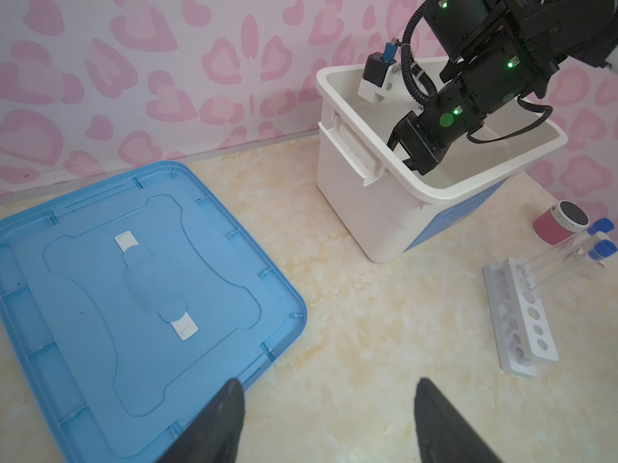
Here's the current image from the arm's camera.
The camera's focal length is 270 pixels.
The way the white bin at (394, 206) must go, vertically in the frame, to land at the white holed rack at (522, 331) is down.
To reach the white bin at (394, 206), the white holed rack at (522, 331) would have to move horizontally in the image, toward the left.
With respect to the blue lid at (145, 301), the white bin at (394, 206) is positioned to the right in the frame.
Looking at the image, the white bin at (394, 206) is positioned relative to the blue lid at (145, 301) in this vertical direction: up.
